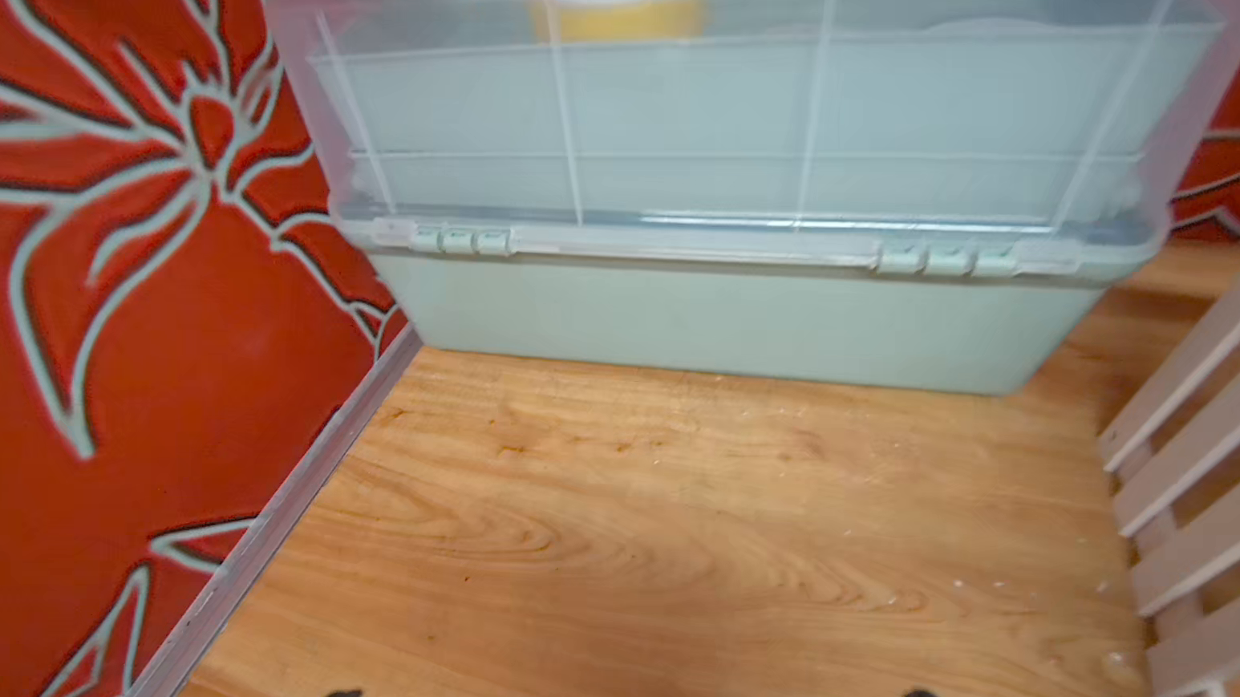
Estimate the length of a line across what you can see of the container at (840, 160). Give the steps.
Actual span ≈ 40.6 cm
Edge pixels: (323, 168), (1183, 168)
Span in pixels = 1183 - 323 = 860 px
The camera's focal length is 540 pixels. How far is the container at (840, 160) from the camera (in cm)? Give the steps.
Distance from the camera = focal length · actual span / span in pixels = 540 · 40.6 / 860 = 25.5 cm
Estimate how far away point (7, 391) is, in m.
0.246
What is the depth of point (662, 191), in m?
0.267
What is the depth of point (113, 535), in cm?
29.6
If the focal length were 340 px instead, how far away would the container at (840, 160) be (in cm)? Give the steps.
Distance from the camera = focal length · actual span / span in pixels = 340 · 40.6 / 860 = 16.1 cm
